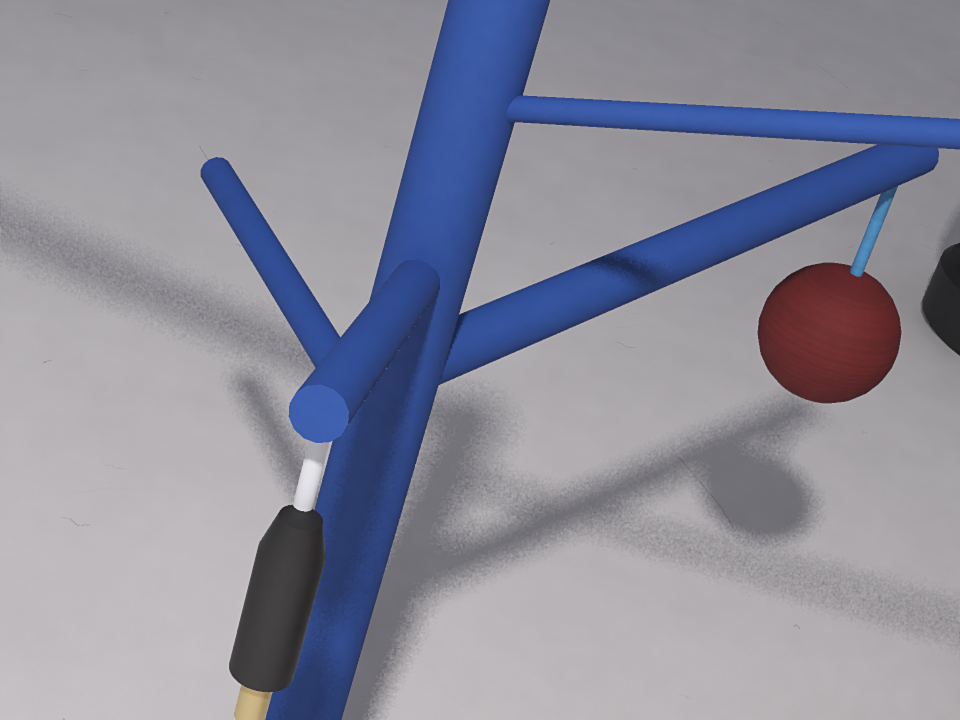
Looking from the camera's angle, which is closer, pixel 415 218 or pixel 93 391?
pixel 415 218

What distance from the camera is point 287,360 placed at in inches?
28.07

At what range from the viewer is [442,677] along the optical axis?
557 millimetres

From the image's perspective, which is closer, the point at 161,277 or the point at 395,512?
the point at 395,512

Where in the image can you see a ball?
[829,333]

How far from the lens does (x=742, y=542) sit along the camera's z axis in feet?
2.234

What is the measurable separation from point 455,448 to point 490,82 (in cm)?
37.2

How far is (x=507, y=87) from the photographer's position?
1.073ft

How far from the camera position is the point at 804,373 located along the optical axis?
18.82 inches

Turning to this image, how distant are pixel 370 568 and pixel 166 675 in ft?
0.553

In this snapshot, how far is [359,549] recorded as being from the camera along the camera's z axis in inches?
14.70

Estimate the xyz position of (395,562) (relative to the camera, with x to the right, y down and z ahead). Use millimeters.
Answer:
(-30, 71, 606)

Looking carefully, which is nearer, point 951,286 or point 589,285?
point 589,285

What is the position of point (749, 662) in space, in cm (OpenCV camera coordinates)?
(9.5, 10.6, 61.0)

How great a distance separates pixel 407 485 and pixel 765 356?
15.3 cm

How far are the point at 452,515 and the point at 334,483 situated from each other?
0.276m

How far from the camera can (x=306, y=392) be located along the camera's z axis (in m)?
0.266

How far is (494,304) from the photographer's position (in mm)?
377
